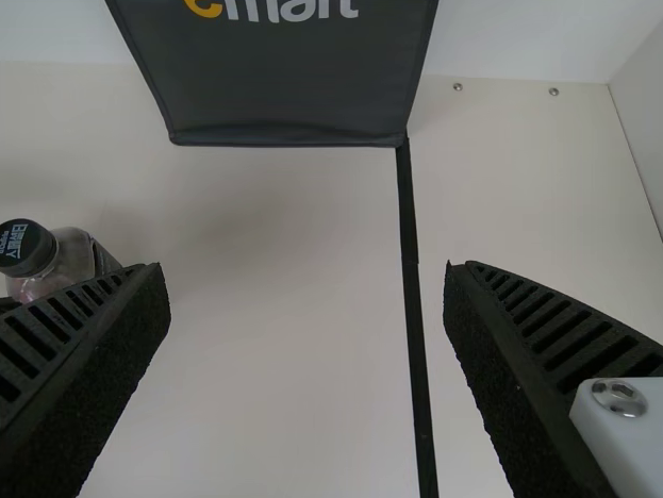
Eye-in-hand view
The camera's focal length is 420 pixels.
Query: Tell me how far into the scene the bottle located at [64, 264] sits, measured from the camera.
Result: Roughly 12.4 in.
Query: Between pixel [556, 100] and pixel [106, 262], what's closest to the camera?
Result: Pixel [106, 262].
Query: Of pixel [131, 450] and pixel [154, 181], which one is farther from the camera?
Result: Pixel [154, 181].
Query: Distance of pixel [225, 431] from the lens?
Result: Roughly 15.5 in.
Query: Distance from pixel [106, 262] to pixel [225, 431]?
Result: Roughly 7.4 in.
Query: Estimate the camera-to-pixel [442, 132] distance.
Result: Roughly 21.8 in.
